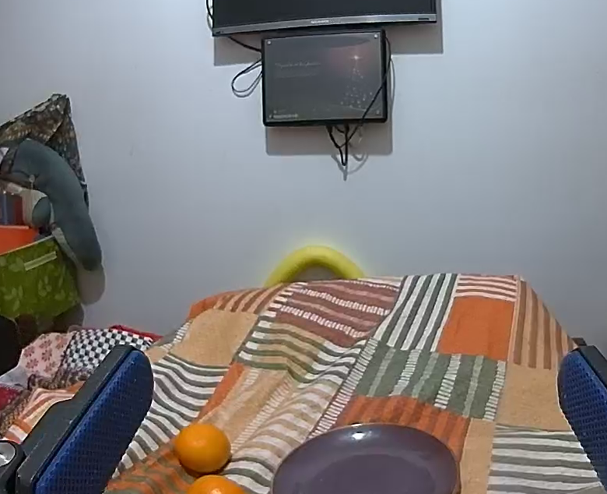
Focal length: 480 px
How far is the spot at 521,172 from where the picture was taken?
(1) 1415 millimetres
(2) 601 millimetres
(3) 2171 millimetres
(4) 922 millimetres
(1) 1415 millimetres
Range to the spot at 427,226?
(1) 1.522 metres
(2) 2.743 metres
(1) 1.522 metres
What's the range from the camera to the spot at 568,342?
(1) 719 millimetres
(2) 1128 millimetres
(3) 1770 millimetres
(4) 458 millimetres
(1) 719 millimetres
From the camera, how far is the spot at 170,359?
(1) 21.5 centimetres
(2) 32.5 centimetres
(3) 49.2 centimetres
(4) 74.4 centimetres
(4) 74.4 centimetres
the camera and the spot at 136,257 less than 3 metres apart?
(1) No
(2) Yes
(2) Yes
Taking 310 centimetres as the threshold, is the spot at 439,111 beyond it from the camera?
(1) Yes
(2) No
(2) No
